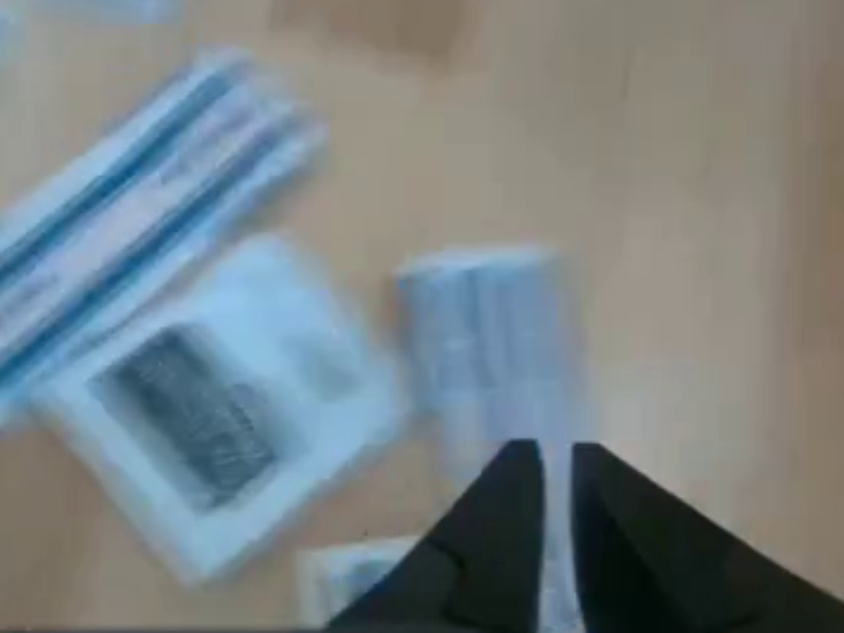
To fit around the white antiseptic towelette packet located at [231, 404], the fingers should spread 0.060 metres.
